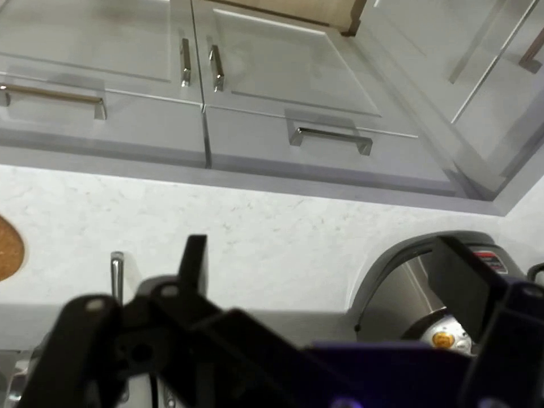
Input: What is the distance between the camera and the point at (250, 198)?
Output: 56.4 cm
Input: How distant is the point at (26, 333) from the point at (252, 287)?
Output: 40.0 cm
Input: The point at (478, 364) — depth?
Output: 8.2 cm
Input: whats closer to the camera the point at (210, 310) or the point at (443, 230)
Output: the point at (210, 310)
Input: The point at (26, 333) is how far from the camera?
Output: 68.9 cm
